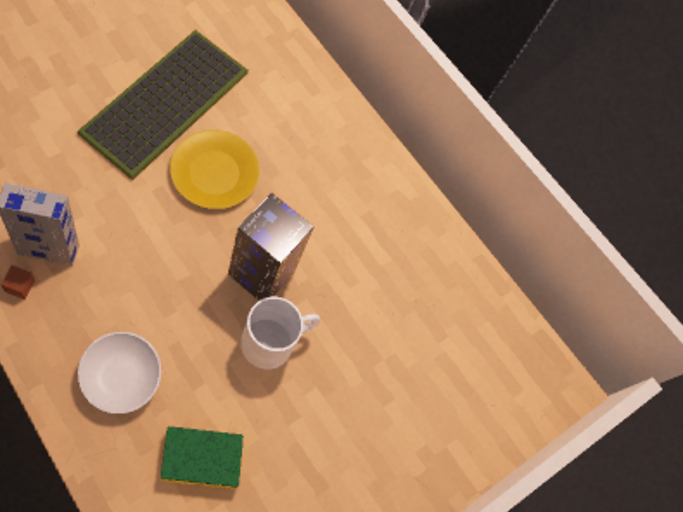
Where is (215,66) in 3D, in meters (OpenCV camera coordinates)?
(-0.226, -0.340, 1.395)

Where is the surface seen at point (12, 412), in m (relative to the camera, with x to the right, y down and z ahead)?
(-0.830, 0.399, 1.948)

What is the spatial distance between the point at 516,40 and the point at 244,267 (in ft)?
3.75

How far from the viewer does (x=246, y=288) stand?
1.26 m

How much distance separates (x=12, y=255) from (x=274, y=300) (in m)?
0.43

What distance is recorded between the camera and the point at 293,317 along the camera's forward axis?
118.9 cm

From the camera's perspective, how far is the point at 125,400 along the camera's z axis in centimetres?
115.6

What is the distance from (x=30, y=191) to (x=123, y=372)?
307mm

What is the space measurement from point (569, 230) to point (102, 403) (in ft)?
2.45

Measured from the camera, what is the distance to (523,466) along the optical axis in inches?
48.57

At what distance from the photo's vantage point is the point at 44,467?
1.92 m

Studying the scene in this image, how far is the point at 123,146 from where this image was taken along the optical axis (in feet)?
4.25

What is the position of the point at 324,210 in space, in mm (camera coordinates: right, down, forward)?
(-31, -77, 1348)

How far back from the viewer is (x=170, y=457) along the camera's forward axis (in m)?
1.12

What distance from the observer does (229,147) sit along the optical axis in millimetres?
1345

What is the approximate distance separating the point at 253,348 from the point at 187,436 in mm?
156

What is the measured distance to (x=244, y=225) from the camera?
1.10 m
